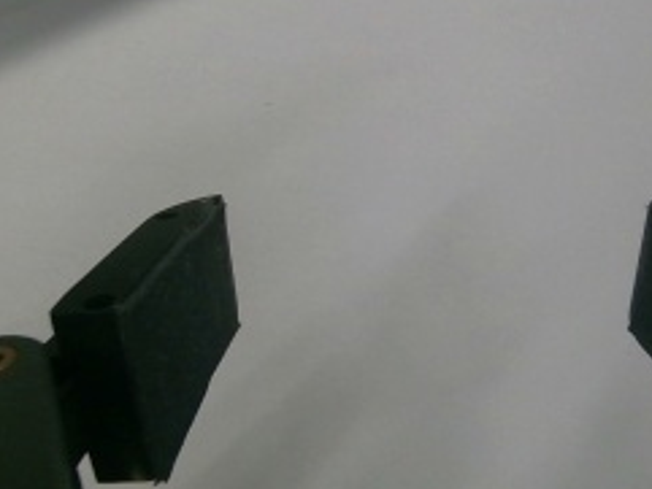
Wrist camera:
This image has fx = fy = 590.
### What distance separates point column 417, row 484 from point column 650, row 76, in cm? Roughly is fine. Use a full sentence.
The real-world distance between point column 417, row 484 and point column 650, row 76 is approximately 17 cm.

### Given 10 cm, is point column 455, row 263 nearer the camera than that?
No.

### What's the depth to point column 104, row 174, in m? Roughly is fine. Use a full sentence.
From where the picture was taken, point column 104, row 174 is about 0.18 m away.

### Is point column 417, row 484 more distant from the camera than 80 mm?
Yes.

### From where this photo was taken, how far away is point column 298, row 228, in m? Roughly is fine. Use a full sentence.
Measured from the camera, point column 298, row 228 is 0.17 m away.

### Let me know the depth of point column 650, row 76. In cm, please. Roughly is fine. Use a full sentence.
From the viewpoint of this photo, point column 650, row 76 is 21 cm away.

